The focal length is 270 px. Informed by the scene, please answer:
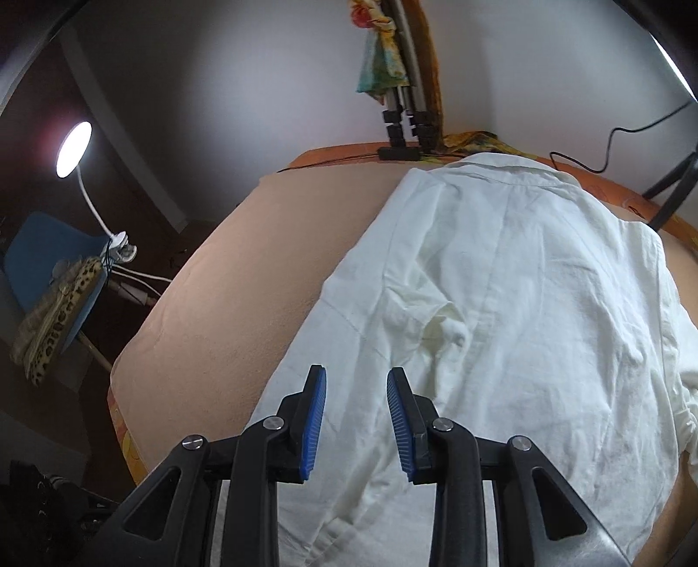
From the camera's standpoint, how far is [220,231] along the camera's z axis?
424 mm

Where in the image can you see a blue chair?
(39, 257)

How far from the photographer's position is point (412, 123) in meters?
0.340

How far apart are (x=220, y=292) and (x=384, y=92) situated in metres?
0.363

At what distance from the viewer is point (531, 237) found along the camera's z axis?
20.2cm

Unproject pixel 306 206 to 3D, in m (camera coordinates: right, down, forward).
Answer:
(-0.062, -0.133, 0.367)

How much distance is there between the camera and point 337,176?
0.395m

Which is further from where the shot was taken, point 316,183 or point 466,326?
point 316,183

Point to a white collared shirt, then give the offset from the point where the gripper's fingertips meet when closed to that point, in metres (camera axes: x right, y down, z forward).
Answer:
(524,284), offset (0.139, -0.049, 0.054)

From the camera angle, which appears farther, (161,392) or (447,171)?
(447,171)

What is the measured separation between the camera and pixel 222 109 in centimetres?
53.3

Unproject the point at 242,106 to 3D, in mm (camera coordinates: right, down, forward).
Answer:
(-268, -484, 504)

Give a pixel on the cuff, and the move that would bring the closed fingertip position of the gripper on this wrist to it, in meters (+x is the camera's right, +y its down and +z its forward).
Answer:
[454, 327], offset (0.074, -0.016, 0.052)

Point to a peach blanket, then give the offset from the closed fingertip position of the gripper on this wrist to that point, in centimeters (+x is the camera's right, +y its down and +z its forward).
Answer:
(244, 279), offset (-13.0, -6.1, 18.3)

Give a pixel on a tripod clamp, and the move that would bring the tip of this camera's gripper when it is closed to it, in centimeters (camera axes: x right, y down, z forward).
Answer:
(395, 131), offset (6.9, -29.7, 22.6)

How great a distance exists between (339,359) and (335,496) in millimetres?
99

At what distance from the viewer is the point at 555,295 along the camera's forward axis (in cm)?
16.8

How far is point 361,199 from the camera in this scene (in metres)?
0.331

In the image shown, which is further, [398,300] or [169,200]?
[169,200]

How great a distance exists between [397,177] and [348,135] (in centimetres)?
22.4

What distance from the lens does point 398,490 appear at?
131mm

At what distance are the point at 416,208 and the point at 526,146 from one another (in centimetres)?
25.6

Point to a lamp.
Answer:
(74, 148)
